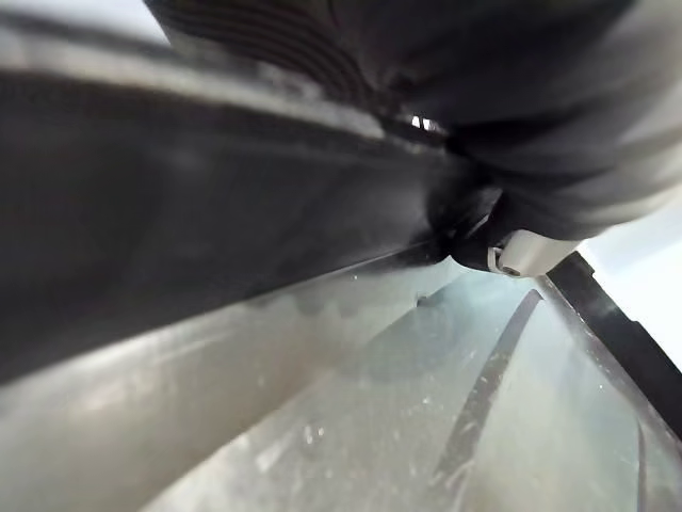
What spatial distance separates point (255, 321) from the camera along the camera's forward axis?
65mm

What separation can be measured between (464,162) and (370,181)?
0.084ft

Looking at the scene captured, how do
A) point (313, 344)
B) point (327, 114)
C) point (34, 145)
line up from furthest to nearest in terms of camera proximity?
point (313, 344) → point (327, 114) → point (34, 145)

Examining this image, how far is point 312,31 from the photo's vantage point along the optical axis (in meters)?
0.062

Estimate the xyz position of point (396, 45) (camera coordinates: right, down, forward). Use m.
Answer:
(0.008, -0.038, 0.055)

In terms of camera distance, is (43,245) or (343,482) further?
(343,482)

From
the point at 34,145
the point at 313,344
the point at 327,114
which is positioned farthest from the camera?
the point at 313,344

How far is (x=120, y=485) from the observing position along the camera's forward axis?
0.041 m

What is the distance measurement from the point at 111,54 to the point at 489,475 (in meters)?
0.114

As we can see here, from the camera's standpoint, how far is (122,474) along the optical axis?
41mm

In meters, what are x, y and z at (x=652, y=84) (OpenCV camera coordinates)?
(0.043, -0.027, 0.046)

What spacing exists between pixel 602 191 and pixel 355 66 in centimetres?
5.4

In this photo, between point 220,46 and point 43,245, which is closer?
point 43,245

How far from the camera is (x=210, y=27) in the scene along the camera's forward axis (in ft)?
0.214

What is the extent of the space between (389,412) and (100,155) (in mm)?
74

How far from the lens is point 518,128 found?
60 mm

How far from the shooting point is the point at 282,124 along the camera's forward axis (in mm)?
43

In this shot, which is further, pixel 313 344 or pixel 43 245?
pixel 313 344

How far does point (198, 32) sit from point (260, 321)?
0.193ft

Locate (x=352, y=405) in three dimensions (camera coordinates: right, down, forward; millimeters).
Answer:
(1, 29, 74)

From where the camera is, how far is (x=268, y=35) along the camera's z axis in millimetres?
65

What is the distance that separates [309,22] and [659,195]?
0.074 meters

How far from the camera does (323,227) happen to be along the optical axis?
0.218 ft
